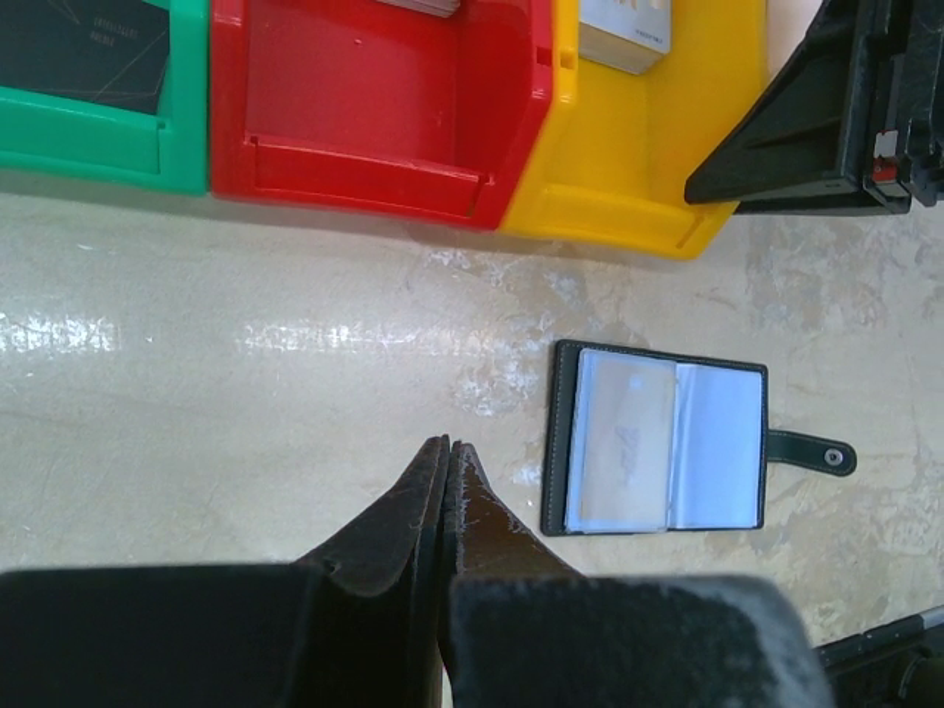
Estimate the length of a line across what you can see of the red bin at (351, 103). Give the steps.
Real size ≈ 12.1 cm
Edge pixels: (213, 114), (546, 114)
Apparent size = 546 - 213 = 333 px
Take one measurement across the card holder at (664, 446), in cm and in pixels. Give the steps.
Real size ≈ 10.1 cm
Edge pixels: (694, 529), (709, 359)
Apparent size = √((709 - 694)² + (529 - 359)²) = 171 px
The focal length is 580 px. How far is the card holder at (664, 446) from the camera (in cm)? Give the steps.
Depth = focal length · real size / apparent size = 580 · 10.1 / 171 = 34.3 cm
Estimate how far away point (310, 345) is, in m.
0.258
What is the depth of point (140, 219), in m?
0.233
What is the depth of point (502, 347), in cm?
29.6
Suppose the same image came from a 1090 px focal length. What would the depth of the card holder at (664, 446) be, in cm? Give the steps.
Depth = focal length · real size / apparent size = 1090 · 10.1 / 171 = 64.4 cm
